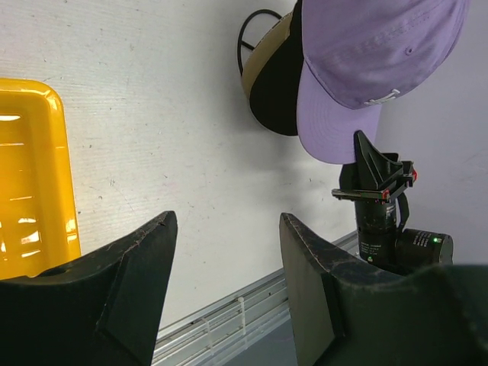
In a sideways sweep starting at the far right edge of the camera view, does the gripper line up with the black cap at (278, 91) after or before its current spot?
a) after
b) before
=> b)
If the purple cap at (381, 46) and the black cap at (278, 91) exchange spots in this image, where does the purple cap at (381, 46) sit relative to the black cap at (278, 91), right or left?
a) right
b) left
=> b)
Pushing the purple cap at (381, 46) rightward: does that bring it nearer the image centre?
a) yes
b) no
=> b)
